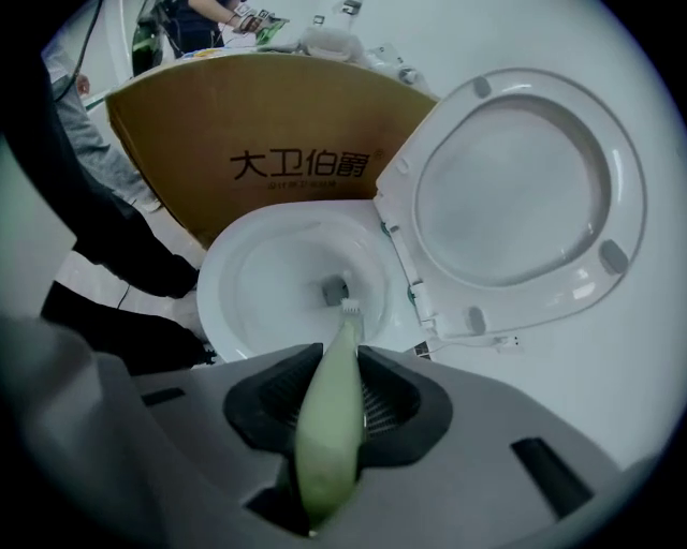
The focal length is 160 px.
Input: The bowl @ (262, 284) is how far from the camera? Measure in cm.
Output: About 34.0 cm.
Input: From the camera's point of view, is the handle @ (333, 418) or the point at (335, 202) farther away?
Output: Farther: the point at (335, 202)
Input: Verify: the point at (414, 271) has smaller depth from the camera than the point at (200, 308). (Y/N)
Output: N.
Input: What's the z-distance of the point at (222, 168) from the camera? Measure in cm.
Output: 27.3 cm from the camera.
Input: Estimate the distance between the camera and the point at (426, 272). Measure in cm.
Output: I'd estimate 27.5 cm.
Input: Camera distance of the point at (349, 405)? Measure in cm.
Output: It's roughly 7.3 cm from the lens.
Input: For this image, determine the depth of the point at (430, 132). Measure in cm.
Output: 19.9 cm.
